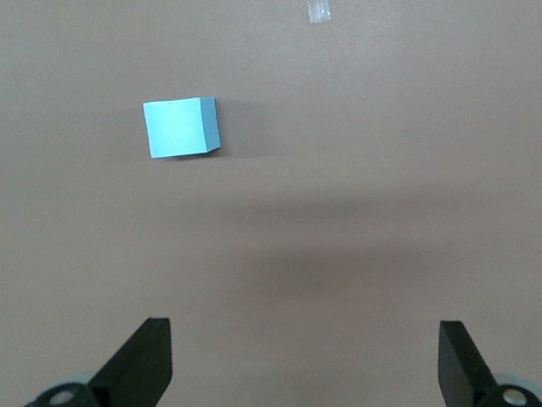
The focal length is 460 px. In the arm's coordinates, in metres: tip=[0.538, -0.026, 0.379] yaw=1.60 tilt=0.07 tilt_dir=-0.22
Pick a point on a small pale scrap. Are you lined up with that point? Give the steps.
Small pale scrap: at (320, 12)
Spot straight below the gripper: (332, 159)
Error right in the image ≈ -0.011 m
Error up in the image ≈ 0.170 m
Image right, in the arm's axes = (cos(yaw), sin(yaw)) = (cos(1.60), sin(1.60)) = (-0.029, 1.000)
Image up, in the arm's axes = (-sin(yaw), cos(yaw)) = (-1.000, -0.029)
Move = error right × image right + error up × image up = -0.011 × (-0.029, 1.000) + 0.170 × (-1.000, -0.029) = (-0.170, -0.016) m
Goal = tip + move = (0.538, -0.026) + (-0.170, -0.016) = (0.368, -0.042) m
Length of the move = √((-0.170)² + (-0.016)²) = 0.171 m
Lined up (within 0.02 m)? 0.171 ≥ 0.02, so no
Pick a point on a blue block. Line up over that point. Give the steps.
Blue block: at (182, 126)
Spot straight below the gripper: (332, 159)
Error right in the image ≈ -0.158 m
Error up in the image ≈ 0.048 m
Image right, in the arm's axes = (cos(yaw), sin(yaw)) = (cos(1.60), sin(1.60)) = (-0.029, 1.000)
Image up, in the arm's axes = (-sin(yaw), cos(yaw)) = (-1.000, -0.029)
Move = error right × image right + error up × image up = -0.158 × (-0.029, 1.000) + 0.048 × (-1.000, -0.029) = (-0.043, -0.159) m
Goal = tip + move = (0.538, -0.026) + (-0.043, -0.159) = (0.495, -0.185) m
Length of the move = √((-0.043)² + (-0.159)²) = 0.165 m
Already lined up (within 0.02 m)? 0.165 ≥ 0.02, so no
